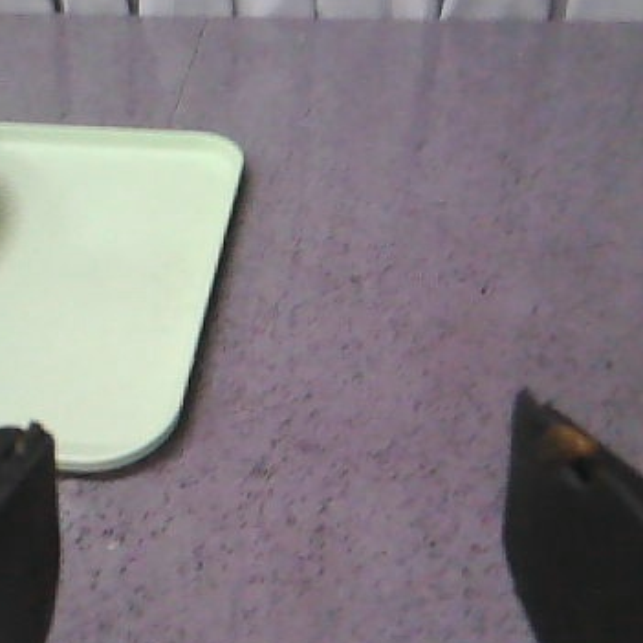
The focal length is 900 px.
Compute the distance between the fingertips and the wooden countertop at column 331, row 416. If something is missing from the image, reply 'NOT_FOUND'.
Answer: NOT_FOUND
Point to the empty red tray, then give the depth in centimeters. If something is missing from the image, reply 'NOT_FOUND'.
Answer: NOT_FOUND
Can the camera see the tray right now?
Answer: yep
